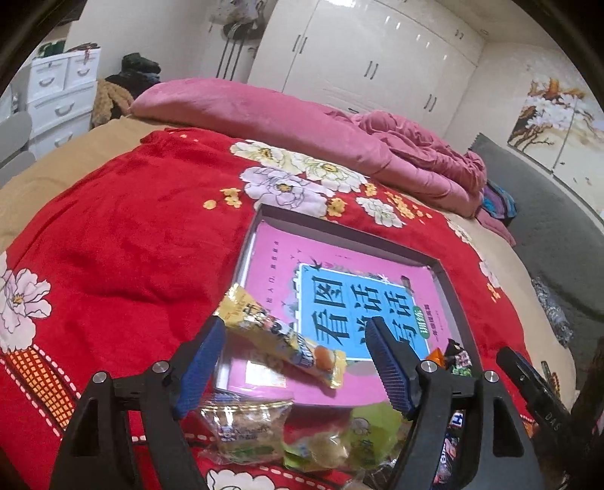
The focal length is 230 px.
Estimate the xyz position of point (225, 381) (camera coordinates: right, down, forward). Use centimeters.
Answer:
(-5.5, 9.4, 15.4)

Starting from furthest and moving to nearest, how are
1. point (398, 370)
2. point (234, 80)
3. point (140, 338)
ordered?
point (234, 80)
point (140, 338)
point (398, 370)

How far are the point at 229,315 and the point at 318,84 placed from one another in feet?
8.544

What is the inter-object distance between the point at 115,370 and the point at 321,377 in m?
0.163

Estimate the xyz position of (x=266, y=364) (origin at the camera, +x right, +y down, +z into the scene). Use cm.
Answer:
(-2.6, 8.7, 17.6)

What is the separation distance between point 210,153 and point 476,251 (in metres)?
0.674

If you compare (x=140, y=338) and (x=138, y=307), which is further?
(x=138, y=307)

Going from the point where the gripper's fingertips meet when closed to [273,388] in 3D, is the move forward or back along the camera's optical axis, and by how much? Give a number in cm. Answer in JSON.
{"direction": "forward", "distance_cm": 3.3}

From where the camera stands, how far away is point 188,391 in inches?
2.63

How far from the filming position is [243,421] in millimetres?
102

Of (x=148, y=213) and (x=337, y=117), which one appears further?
(x=337, y=117)

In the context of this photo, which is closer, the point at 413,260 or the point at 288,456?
the point at 288,456

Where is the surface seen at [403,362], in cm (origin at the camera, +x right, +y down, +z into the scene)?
(4.0, 4.0, 7.6)

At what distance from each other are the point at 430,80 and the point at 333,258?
290.1 centimetres

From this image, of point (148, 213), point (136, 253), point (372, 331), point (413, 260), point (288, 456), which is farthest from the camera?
point (413, 260)

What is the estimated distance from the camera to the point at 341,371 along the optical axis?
17.5 cm

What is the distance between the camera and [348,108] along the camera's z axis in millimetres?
2125

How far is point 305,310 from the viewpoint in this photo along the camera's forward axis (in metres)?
0.231

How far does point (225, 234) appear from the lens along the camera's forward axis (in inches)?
10.40

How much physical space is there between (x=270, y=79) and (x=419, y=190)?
2182mm

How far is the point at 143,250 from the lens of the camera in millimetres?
204

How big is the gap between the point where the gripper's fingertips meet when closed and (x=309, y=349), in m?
0.056

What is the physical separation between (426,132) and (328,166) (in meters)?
0.663

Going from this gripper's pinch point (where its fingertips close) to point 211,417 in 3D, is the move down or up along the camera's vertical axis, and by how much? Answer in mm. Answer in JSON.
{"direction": "down", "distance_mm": 52}

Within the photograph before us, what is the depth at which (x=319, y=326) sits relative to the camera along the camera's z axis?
0.723ft

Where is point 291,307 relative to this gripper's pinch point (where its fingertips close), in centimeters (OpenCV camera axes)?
(-0.6, 1.3, 9.7)

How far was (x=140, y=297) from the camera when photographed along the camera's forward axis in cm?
17.8
